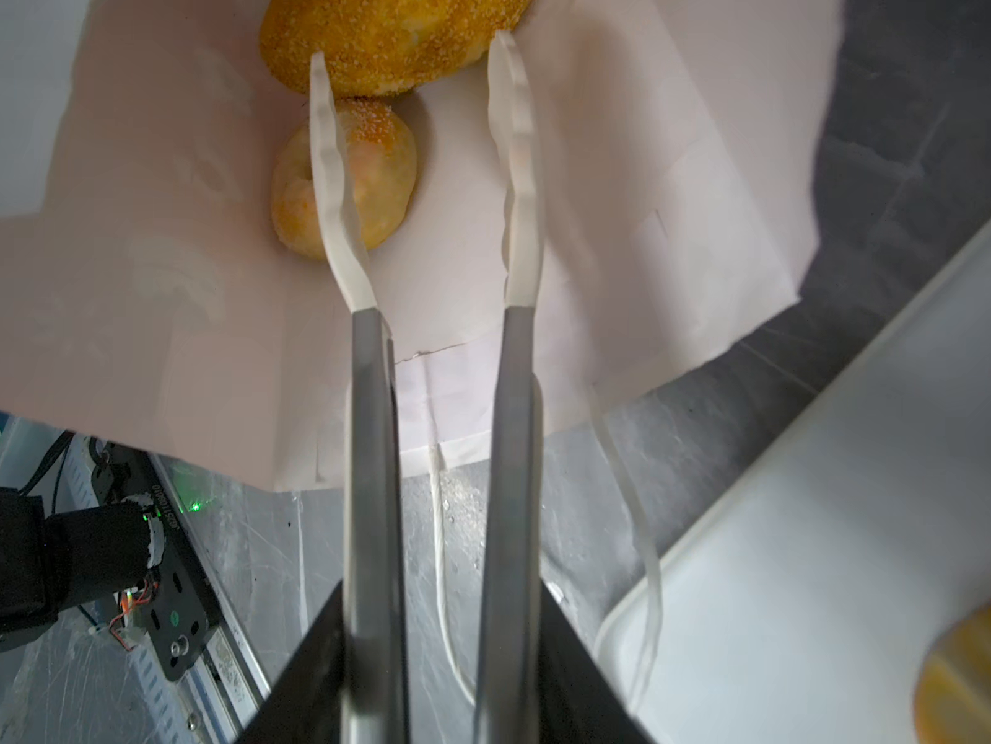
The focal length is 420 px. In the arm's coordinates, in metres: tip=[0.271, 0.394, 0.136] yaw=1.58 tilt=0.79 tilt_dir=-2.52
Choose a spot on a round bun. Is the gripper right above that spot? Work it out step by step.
Round bun: pixel (383, 161)
Spot straight below the gripper: (561, 509)
Error right in the image ≈ -0.062 m
Error up in the image ≈ 0.153 m
Image right, in the arm's axes = (cos(yaw), sin(yaw)) = (cos(1.58), sin(1.58)) = (-0.009, 1.000)
Image up, in the arm's axes = (-sin(yaw), cos(yaw)) = (-1.000, -0.009)
Move = error right * image right + error up * image up = -0.062 * (-0.009, 1.000) + 0.153 * (-1.000, -0.009) = (-0.152, -0.063) m
Goal = tip + move = (0.271, 0.394) + (-0.152, -0.063) = (0.119, 0.331) m
Length of the move = sqrt((-0.152)^2 + (-0.063)^2) = 0.165 m
Lined up (within 0.02 m)? 0.165 >= 0.02, so no
